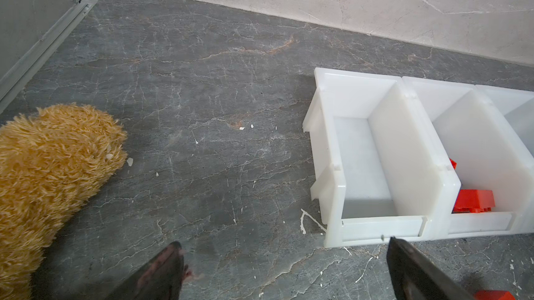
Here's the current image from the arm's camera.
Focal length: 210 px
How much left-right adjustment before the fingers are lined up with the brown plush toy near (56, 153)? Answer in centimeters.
Left by 16.6 centimeters
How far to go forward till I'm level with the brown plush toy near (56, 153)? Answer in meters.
0.067 meters
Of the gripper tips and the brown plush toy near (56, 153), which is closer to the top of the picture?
The brown plush toy near (56, 153)
